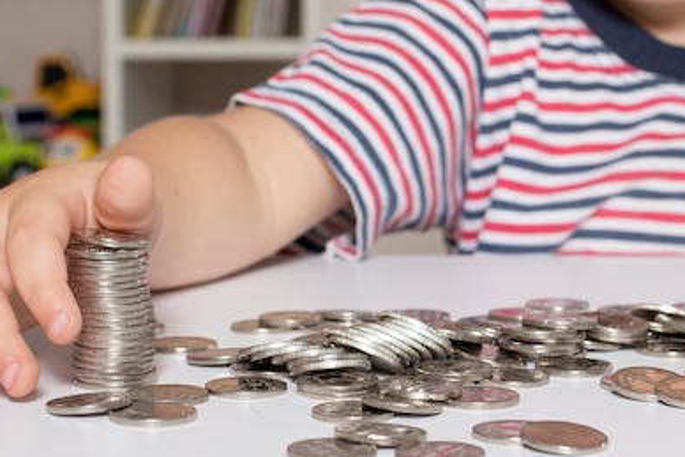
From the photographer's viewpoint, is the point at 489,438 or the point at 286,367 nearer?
the point at 489,438

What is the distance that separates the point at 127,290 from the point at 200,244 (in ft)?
0.82

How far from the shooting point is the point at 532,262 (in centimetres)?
101

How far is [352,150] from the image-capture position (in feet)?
3.64

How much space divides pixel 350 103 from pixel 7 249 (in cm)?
52

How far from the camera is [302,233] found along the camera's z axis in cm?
110

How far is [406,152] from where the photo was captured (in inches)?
45.7

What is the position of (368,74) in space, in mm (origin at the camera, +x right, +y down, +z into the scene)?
(22, -130, 1175)

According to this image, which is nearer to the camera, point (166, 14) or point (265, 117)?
point (265, 117)

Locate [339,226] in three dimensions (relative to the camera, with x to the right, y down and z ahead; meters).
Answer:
(0.00, 0.00, 1.16)

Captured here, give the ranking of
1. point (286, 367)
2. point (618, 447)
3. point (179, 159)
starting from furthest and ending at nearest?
point (179, 159), point (286, 367), point (618, 447)

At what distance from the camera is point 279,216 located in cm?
101

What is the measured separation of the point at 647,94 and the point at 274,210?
0.42 meters

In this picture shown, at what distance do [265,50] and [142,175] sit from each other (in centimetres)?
158

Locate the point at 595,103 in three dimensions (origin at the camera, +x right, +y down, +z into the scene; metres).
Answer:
(0.23, -0.11, 1.26)

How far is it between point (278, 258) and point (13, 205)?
362 mm

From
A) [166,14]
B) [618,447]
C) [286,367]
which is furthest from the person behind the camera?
[166,14]

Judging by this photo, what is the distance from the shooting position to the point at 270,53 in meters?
2.26

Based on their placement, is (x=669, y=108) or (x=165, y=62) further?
(x=165, y=62)

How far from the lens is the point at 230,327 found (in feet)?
2.49

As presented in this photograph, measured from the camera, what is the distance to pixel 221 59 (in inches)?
97.2

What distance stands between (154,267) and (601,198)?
20.2 inches

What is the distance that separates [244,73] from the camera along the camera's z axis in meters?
2.57
